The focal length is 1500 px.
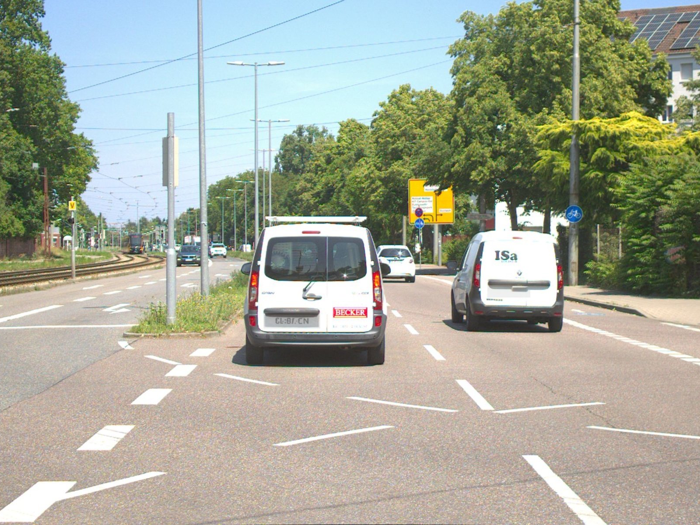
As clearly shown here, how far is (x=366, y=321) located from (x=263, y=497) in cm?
888

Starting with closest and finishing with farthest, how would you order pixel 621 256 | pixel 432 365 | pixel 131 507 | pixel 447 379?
pixel 131 507
pixel 447 379
pixel 432 365
pixel 621 256

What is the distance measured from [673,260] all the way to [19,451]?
3364 cm

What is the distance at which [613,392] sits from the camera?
50.9ft

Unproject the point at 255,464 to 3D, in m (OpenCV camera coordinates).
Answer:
(-0.64, 1.37, 10.24)

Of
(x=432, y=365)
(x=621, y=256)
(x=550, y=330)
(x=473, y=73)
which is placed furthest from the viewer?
(x=473, y=73)

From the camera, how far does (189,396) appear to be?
14.7 m

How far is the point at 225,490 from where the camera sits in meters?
9.22

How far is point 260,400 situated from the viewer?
1440cm

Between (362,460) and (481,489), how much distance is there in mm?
1480

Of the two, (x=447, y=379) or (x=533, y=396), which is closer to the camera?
(x=533, y=396)

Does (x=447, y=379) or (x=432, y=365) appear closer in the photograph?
(x=447, y=379)

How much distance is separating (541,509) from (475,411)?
5127mm

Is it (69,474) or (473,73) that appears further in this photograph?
(473,73)

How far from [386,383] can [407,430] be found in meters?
3.99

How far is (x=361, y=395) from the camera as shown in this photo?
14964 mm

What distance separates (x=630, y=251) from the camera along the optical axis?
49.5 m

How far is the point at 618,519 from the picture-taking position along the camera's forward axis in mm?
8277

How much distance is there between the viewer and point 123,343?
22460mm

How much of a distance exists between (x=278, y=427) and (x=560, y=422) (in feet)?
7.91

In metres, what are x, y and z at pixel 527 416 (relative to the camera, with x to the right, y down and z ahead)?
(1.58, 1.36, 13.31)

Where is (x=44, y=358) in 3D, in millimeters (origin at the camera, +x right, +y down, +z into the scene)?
(-3950, 1237, 19390)

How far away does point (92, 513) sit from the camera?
8327mm
